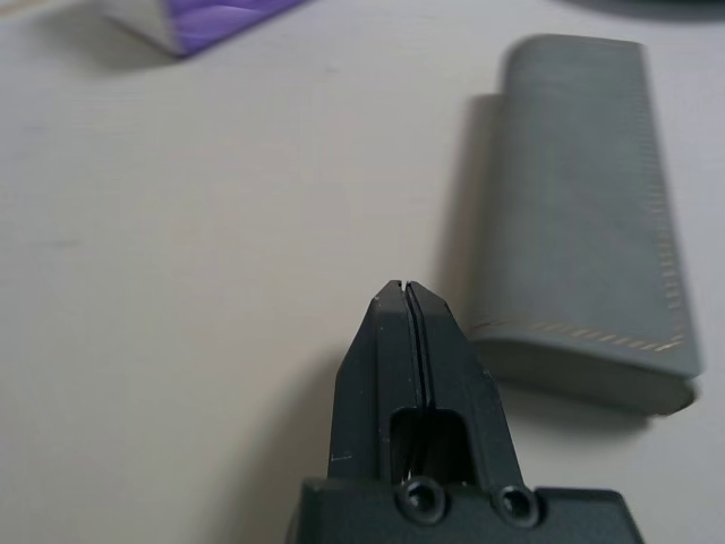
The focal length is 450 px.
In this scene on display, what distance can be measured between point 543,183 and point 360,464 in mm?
113

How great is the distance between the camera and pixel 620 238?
134mm

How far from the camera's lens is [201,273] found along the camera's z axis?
16.4 cm

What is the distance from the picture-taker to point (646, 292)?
12.3cm

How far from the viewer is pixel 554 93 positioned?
0.563ft

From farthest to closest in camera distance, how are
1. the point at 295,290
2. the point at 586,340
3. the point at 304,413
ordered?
the point at 295,290 > the point at 304,413 > the point at 586,340

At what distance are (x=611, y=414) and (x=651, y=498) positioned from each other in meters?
0.023

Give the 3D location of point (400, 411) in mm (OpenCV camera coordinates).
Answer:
(7, 24, 78)

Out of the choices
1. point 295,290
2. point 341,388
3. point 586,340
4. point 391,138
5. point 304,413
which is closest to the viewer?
point 341,388

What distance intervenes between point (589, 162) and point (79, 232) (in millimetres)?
194

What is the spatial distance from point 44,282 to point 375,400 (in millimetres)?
147

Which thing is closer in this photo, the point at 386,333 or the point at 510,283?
the point at 386,333

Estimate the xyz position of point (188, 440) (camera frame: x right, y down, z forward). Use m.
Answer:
(-0.051, 0.049, 0.131)

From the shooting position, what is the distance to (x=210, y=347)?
14.8 cm

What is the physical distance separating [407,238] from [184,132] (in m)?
0.123

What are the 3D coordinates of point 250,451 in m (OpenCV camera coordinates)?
(-0.032, 0.052, 0.129)

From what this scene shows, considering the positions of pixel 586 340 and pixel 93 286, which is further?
pixel 93 286

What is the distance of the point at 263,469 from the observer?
0.126 meters

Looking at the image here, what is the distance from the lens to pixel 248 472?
0.125m

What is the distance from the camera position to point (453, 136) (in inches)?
7.89

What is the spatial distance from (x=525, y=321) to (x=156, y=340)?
0.384ft

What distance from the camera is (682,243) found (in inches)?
6.53
